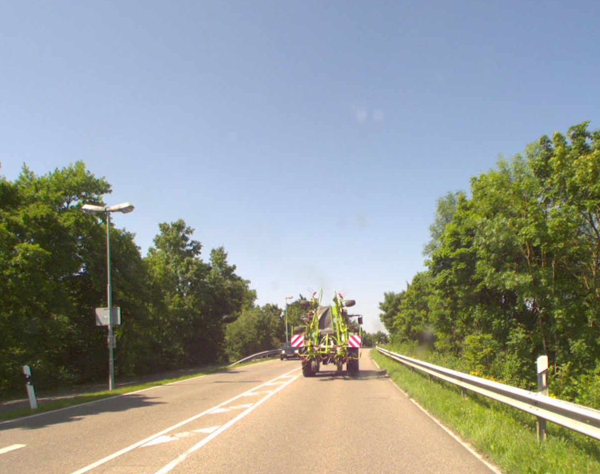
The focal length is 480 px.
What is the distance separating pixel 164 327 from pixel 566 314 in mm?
26036

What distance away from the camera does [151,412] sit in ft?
32.9

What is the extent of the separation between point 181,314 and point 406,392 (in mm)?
25234

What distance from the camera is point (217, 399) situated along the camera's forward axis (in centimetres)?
1198

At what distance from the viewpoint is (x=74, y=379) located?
74.1 ft

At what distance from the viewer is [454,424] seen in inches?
287

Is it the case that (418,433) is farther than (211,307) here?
No

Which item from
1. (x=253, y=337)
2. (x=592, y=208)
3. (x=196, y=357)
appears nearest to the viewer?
(x=592, y=208)

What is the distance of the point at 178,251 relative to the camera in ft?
136

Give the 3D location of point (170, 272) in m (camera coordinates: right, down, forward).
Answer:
(-9.13, 2.63, 35.10)

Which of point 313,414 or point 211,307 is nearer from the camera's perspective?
point 313,414

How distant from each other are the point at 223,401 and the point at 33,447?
17.3 feet

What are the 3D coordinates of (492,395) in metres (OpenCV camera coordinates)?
(3.23, 2.60, 7.64)

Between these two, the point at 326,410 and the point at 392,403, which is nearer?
the point at 326,410

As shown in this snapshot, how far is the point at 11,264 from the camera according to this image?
18015 millimetres

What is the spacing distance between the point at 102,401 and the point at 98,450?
6389 mm

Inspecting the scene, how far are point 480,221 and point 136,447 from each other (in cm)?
1434

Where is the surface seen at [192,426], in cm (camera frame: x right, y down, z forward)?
(-189, 327, 821)

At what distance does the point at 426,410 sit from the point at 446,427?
190 cm

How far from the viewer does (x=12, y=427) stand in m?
8.46

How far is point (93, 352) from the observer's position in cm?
2405

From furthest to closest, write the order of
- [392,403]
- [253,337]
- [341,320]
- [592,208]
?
[253,337] → [341,320] → [592,208] → [392,403]

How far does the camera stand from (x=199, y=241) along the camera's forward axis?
4180 cm
